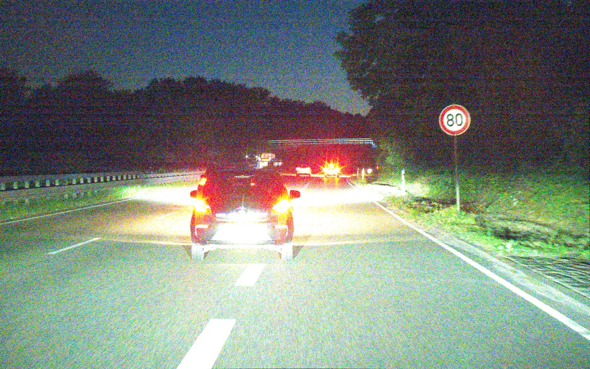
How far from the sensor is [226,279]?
47.2 ft

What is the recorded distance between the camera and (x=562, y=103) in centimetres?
3072

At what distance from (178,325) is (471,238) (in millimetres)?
11837

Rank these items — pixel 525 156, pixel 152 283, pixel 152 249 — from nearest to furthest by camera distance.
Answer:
1. pixel 152 283
2. pixel 152 249
3. pixel 525 156

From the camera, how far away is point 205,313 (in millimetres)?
10955

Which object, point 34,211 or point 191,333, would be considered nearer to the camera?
point 191,333

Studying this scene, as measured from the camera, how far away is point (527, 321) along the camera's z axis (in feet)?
34.6

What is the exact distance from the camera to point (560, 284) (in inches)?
515

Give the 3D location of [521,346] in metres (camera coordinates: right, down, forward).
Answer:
(1.97, 1.42, 9.09)

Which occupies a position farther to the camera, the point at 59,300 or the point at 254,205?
the point at 254,205

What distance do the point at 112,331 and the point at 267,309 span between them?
212cm

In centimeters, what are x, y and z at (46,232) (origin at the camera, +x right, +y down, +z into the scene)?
(-561, 118, 2395)

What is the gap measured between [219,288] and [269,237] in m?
2.40

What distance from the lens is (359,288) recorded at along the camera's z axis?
13.3 metres

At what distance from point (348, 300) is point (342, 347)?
3063 mm

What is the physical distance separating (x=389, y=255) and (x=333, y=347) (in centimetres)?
927

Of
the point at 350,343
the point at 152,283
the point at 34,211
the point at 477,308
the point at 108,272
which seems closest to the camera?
the point at 350,343

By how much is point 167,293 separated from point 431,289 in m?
3.32

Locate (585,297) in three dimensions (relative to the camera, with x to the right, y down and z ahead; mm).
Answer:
(3341, 1324, 12039)

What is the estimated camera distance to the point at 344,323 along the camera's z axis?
34.0ft

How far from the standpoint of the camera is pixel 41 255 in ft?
58.3

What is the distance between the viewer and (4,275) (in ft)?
47.4

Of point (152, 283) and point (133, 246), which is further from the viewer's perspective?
point (133, 246)
